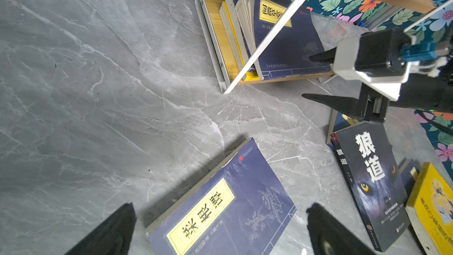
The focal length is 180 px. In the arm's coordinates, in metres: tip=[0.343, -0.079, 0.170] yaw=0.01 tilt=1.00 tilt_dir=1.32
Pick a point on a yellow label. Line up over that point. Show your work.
Yellow label: at (186, 233)
Where the gripper would land: (177, 214)
Gap right in the image ≈ 0.014 m
Gap up in the image ≈ -0.019 m
Image right, in the arm's axes = (cos(yaw), sin(yaw)) = (cos(0.01), sin(0.01)) = (1.000, 0.010)
Image up, in the arm's axes = (-sin(yaw), cos(yaw)) = (-0.010, 1.000)
Move = gap right × image right + gap up × image up = 0.014 × (1.000, 0.010) + (-0.019) × (-0.010, 1.000) = (0.014, -0.019) m
New position = tip + move = (0.343, -0.079) + (0.014, -0.019) = (0.357, -0.098) m
Length of the move = √(0.014² + (-0.019)²) = 0.024 m
Already lined up (within 0.02 m)? 0.024 ≥ 0.02, so no
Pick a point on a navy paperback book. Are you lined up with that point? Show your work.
Navy paperback book: at (284, 60)
Where the gripper would land: (177, 214)
Gap right in the image ≈ 0.144 m
Gap up in the image ≈ 0.211 m
Image right, in the arm's axes = (cos(yaw), sin(yaw)) = (cos(0.01), sin(0.01)) = (1.000, 0.010)
Image up, in the arm's axes = (-sin(yaw), cos(yaw)) = (-0.010, 1.000)
Move = gap right × image right + gap up × image up = 0.144 × (1.000, 0.010) + 0.211 × (-0.010, 1.000) = (0.142, 0.212) m
New position = tip + move = (0.343, -0.079) + (0.142, 0.212) = (0.485, 0.133) m
Length of the move = √(0.142² + 0.212²) = 0.255 m
Lined up (within 0.02 m)? 0.255 ≥ 0.02, so no
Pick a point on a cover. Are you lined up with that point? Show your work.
Cover: at (224, 229)
Where the gripper would land: (177, 214)
Gap right in the image ≈ 0.066 m
Gap up in the image ≈ -0.017 m
Image right, in the arm's axes = (cos(yaw), sin(yaw)) = (cos(0.01), sin(0.01)) = (1.000, 0.010)
Image up, in the arm's axes = (-sin(yaw), cos(yaw)) = (-0.010, 1.000)
Move = gap right × image right + gap up × image up = 0.066 × (1.000, 0.010) + (-0.017) × (-0.010, 1.000) = (0.066, -0.016) m
New position = tip + move = (0.343, -0.079) + (0.066, -0.016) = (0.409, -0.095) m
Length of the move = √(0.066² + (-0.016)²) = 0.068 m
Lined up (within 0.02 m)? 0.068 ≥ 0.02, so no
